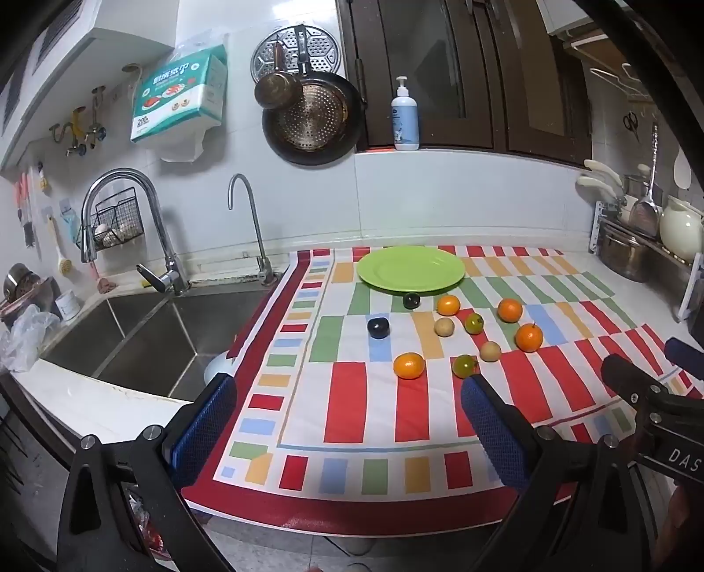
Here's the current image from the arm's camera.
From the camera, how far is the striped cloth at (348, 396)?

Roughly 28.8 centimetres.

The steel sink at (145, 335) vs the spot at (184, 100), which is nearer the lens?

The spot at (184, 100).

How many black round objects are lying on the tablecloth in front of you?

Two

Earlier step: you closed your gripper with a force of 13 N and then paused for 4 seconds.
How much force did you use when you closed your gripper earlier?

I closed my gripper with a force of 13 N.

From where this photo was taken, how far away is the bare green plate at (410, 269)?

Roughly 54.9 centimetres.

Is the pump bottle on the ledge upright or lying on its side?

Upright

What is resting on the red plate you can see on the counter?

The plate on the counter is green rather than red, and nothing is resting on it.

